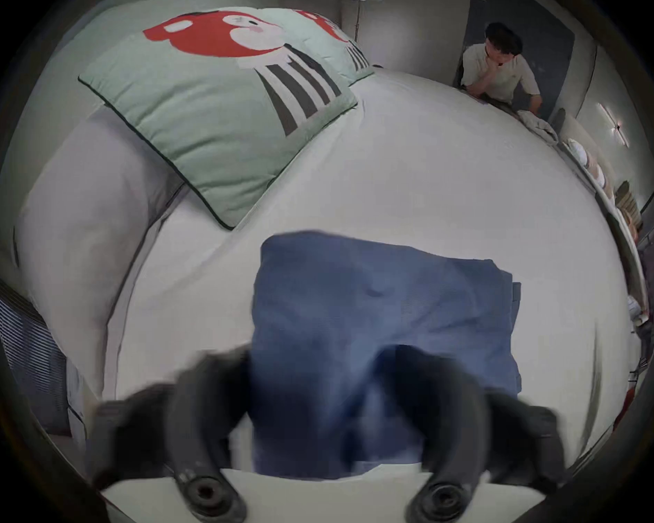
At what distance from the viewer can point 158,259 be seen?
195mm

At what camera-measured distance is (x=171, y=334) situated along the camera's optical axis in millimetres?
158

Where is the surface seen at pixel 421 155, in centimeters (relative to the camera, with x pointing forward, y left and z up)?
(26.5, -15.1, 17.1)

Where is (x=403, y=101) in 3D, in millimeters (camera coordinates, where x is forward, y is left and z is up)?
(388, -205, 431)

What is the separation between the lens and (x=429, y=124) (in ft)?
1.062

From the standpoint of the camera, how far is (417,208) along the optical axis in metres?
0.215

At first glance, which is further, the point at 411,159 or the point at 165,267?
the point at 411,159

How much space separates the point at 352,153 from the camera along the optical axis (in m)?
0.262

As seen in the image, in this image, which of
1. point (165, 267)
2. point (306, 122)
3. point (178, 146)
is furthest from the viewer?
point (306, 122)

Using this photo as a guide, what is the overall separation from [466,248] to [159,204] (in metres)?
0.412

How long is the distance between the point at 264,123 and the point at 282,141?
0.106 feet

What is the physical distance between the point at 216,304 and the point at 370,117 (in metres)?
0.418

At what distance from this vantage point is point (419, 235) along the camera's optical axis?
0.199 m

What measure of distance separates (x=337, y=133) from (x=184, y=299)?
330 millimetres

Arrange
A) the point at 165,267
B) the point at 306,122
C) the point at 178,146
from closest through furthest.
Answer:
the point at 178,146 < the point at 165,267 < the point at 306,122

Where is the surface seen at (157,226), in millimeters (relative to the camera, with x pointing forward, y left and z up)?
(213, 246, 50)

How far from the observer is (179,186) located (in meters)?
0.221

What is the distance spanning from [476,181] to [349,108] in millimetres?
295

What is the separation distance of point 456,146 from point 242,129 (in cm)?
37.5

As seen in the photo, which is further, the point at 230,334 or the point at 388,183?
the point at 388,183

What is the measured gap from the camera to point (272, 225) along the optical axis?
20.6cm

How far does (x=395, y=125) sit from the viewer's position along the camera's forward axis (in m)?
0.310

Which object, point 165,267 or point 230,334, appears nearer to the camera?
point 230,334
